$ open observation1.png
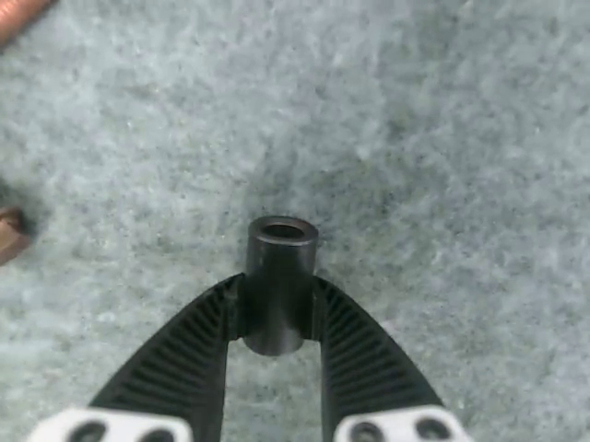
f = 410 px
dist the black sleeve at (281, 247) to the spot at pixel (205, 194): 3.4 centimetres
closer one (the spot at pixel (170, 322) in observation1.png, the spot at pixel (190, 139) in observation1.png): the spot at pixel (170, 322) in observation1.png
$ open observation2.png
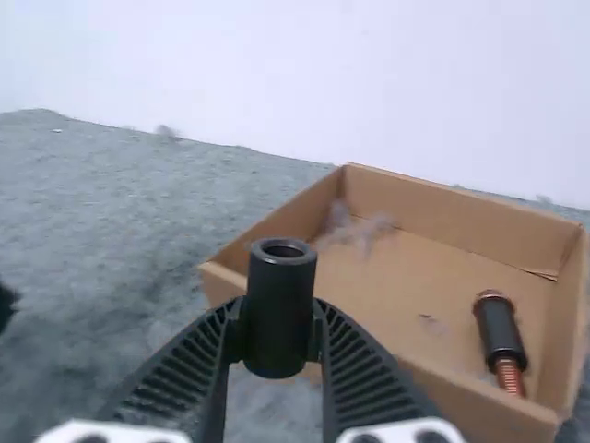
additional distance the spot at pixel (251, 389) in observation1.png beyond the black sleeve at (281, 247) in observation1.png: 3.1 centimetres
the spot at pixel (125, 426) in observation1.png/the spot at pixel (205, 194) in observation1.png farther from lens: the spot at pixel (205, 194) in observation1.png
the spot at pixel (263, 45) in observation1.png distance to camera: 11.7 centimetres
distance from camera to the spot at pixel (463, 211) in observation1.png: 12.7 centimetres
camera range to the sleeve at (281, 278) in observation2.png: 10.8 centimetres
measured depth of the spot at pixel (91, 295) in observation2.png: 25.0 centimetres
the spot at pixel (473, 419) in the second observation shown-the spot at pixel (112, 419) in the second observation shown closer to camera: the spot at pixel (112, 419) in the second observation shown
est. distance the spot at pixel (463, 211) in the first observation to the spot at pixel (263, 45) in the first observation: 7.7 centimetres
